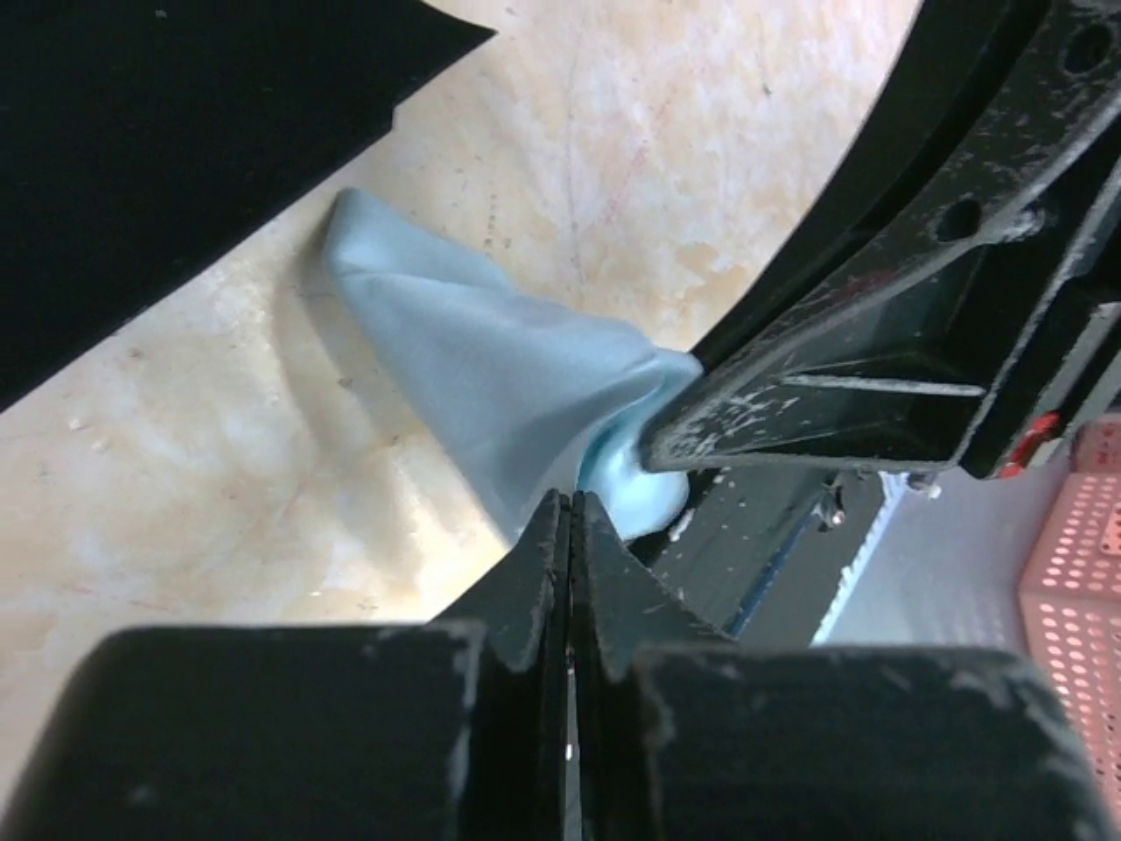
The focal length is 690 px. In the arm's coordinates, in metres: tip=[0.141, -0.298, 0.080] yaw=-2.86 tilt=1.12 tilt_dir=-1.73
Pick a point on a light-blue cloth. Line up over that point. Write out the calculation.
Light-blue cloth: at (538, 393)
Going straight down, the gripper lands at: (417, 501)
Gap right in the image ≈ -0.005 m (as if seen from straight overhead; perspective puts the point's pixel right of the landing spot)
Gap up in the image ≈ 0.026 m
Image right, in the arm's axes = (cos(yaw), sin(yaw)) = (cos(-2.86), sin(-2.86)) = (-0.961, -0.278)
Image up, in the arm's axes = (-sin(yaw), cos(yaw)) = (0.278, -0.961)
Move = gap right · image right + gap up · image up = -0.005 · (-0.961, -0.278) + 0.026 · (0.278, -0.961) = (0.012, -0.024) m
Target = tip + move = (0.141, -0.298) + (0.012, -0.024) = (0.153, -0.322) m
Length of the move = √(0.012² + (-0.024)²) = 0.027 m
Already lined up (within 0.02 m)? 0.027 ≥ 0.02, so no
